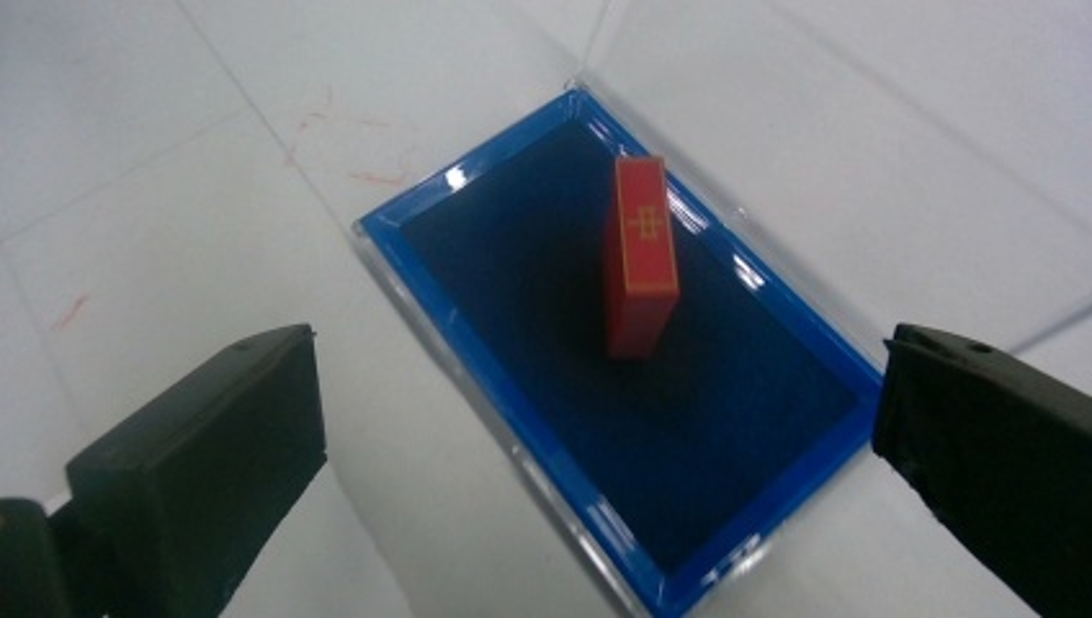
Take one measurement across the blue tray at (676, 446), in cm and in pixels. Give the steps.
True span ≈ 13.0 cm
Opposite edges: (473, 153), (780, 521)
Apparent span = √((780 - 473)² + (521 - 153)²) = 479 px
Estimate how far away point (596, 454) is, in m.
0.136
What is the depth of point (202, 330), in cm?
16.9
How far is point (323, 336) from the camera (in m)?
0.167
